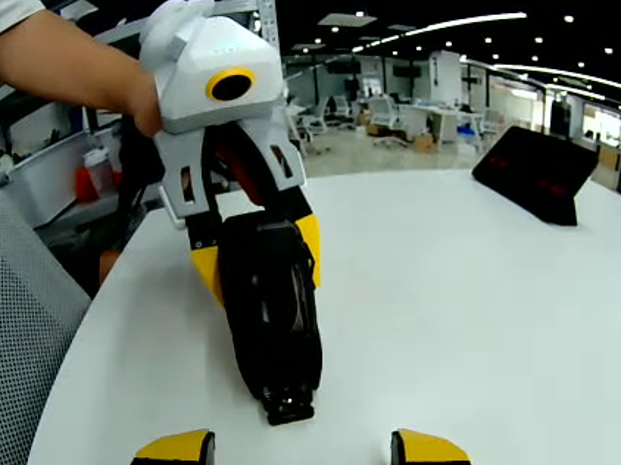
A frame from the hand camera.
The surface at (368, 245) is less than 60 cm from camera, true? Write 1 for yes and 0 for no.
1

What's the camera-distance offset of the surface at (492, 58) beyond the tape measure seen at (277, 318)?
Approximately 414.1 cm.

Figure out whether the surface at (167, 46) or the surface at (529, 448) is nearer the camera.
The surface at (529, 448).

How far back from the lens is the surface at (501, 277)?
Approximately 23.7 cm.

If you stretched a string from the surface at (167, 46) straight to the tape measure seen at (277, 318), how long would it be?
Approximately 16.7 cm.

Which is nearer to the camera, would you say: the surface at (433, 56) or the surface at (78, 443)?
The surface at (78, 443).

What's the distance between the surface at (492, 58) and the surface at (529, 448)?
Approximately 620.5 cm.

